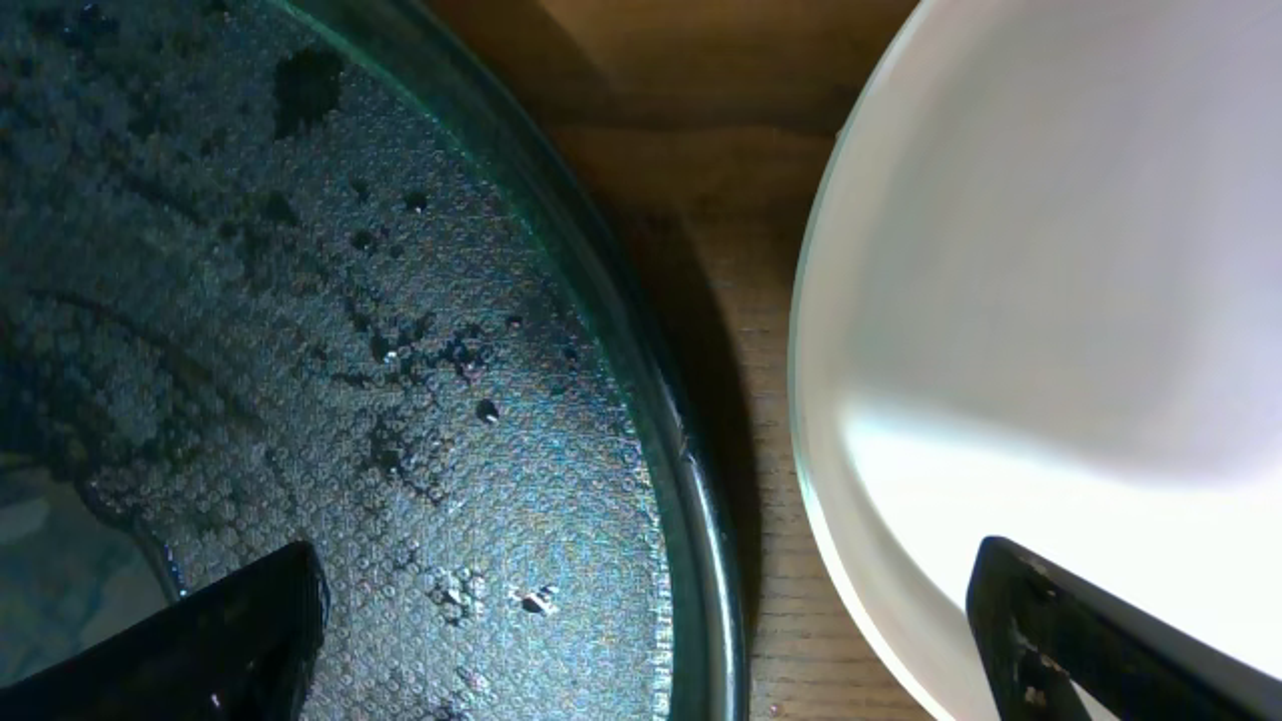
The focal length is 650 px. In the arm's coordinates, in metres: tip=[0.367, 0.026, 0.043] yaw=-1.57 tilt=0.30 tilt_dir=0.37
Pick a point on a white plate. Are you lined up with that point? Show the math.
White plate: at (1034, 363)
Spot straight below the gripper: (660, 480)
Offset right in the image ~ 0.076 m
Offset up in the image ~ 0.029 m
Image right, in the arm's axes = (cos(yaw), sin(yaw)) = (cos(-1.57), sin(-1.57)) = (0.001, -1.000)
Image up, in the arm's axes = (-sin(yaw), cos(yaw)) = (1.000, 0.001)
Move = offset right * image right + offset up * image up = 0.076 * (0.001, -1.000) + 0.029 * (1.000, 0.001) = (0.029, -0.076) m
Goal = tip + move = (0.367, 0.026) + (0.029, -0.076) = (0.396, -0.050) m
Distance to move = sqrt(0.029**2 + (-0.076)**2) = 0.081 m
Lined up (within 0.02 m)? 0.081 >= 0.02, so no
